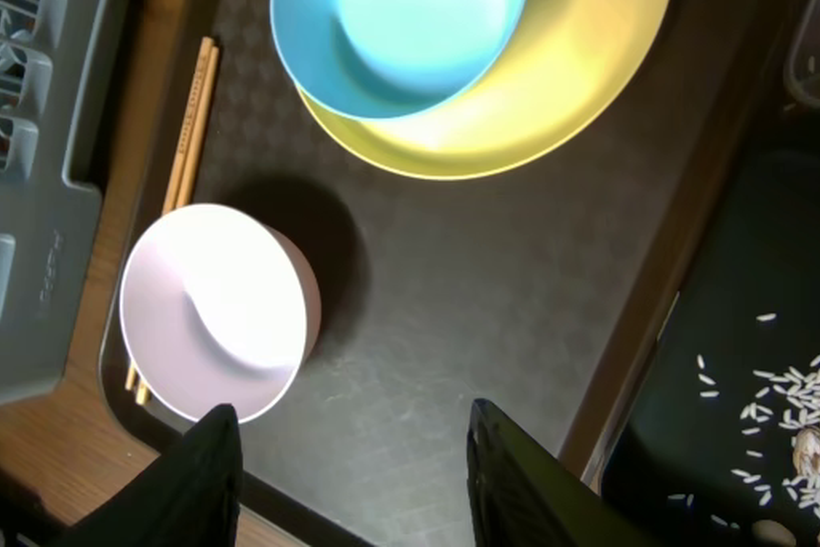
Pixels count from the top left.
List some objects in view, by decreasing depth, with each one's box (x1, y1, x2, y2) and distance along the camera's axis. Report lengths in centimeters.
pink bowl: [120, 205, 321, 422]; 32.9 cm
wooden chopstick: [125, 37, 219, 406]; 32.6 cm

